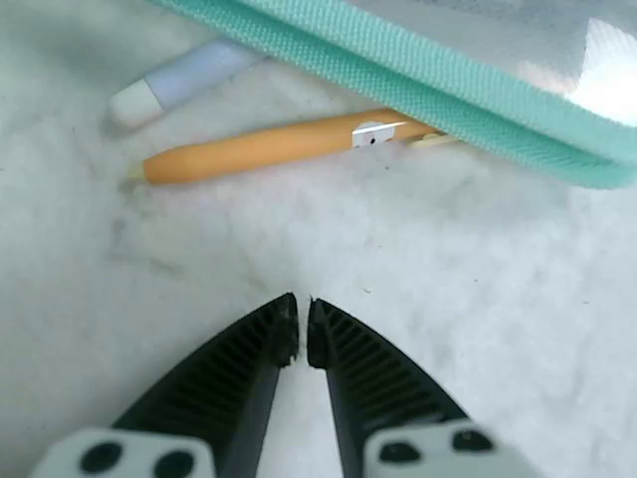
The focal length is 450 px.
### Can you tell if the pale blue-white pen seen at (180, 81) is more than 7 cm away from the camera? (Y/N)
Y

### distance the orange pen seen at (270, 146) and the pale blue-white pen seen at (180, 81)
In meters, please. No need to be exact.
approx. 0.03 m

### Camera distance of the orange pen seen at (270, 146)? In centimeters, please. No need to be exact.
approx. 13 cm

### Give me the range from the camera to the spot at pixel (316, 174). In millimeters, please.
approx. 148 mm

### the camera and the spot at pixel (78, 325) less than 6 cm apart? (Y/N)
N

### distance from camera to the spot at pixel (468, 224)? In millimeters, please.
approx. 150 mm

